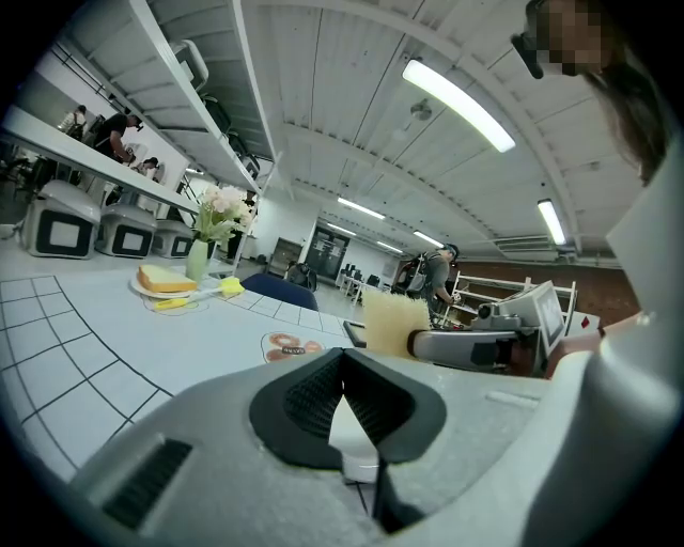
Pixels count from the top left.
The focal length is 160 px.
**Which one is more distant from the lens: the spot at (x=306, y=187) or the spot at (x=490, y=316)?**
The spot at (x=306, y=187)

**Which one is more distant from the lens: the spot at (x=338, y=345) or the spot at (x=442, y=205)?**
The spot at (x=442, y=205)

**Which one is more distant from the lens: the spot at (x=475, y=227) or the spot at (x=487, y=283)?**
The spot at (x=487, y=283)

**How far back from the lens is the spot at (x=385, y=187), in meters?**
About 3.18 meters

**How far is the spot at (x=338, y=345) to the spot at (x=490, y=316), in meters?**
About 0.32 meters

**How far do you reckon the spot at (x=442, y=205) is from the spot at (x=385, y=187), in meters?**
About 1.25 meters

